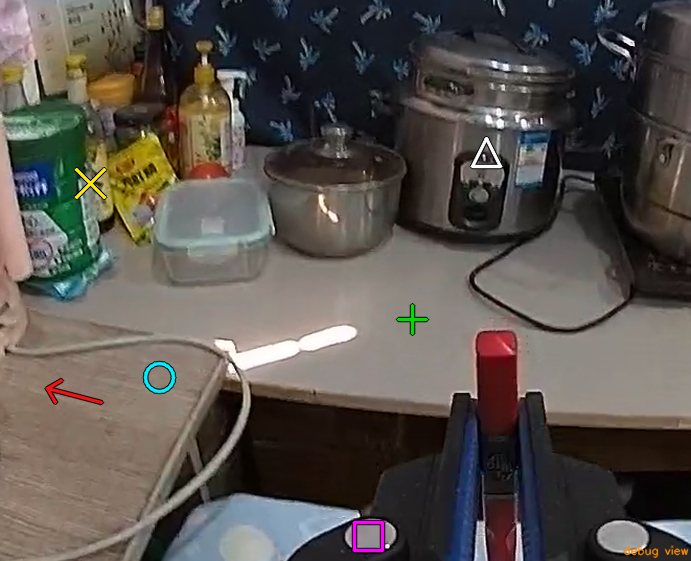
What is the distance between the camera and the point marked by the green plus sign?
roughly 72.7 cm

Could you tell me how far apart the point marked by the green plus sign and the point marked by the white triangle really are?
roughly 24.2 cm

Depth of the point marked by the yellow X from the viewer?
roughly 73.9 cm

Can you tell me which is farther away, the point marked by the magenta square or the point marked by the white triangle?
the point marked by the white triangle

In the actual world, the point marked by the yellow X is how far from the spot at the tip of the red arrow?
roughly 27.5 cm

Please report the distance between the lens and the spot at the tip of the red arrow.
roughly 56.8 cm

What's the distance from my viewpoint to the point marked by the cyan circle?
roughly 59.2 cm

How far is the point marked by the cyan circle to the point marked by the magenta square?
roughly 54.3 cm

